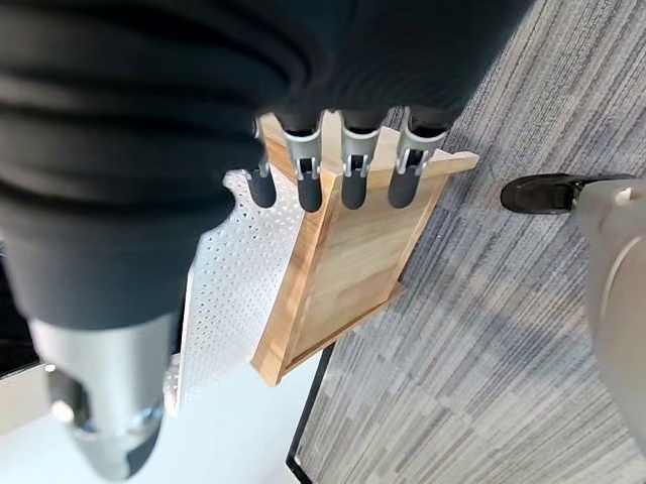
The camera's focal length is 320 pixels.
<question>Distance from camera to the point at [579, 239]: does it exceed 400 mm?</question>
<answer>yes</answer>
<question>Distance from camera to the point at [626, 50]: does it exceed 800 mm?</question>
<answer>no</answer>
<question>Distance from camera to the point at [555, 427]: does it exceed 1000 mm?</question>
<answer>no</answer>
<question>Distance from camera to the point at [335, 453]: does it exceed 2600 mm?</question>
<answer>no</answer>
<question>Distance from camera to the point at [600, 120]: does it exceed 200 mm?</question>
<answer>yes</answer>
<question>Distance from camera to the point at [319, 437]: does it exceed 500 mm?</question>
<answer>yes</answer>
